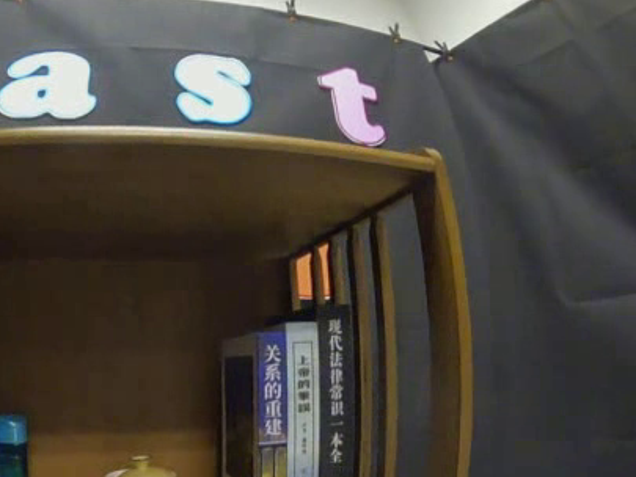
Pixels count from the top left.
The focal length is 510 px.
Input: Find the distance between pixel (30, 179) and the camera. (Unit: centimetres)
Output: 36.4 centimetres.
Input: dist pixel (467, 229) to pixel (30, 179)? (Unit: centimetres)
Output: 119.9 centimetres.
Input: Work out which of pixel (0, 190) and pixel (247, 11) is closer to the camera.
Output: Pixel (0, 190).
Input: How far off is pixel (467, 229) from whoever took this picture? (Unit: centimetres)
Output: 138.0 centimetres.
Input: Tell me the distance from the viewpoint to pixel (460, 220). (Unit: centimetres)
Output: 137.9 centimetres.
Input: Which is the far one, pixel (495, 468) or pixel (308, 154)?
Output: Pixel (495, 468).
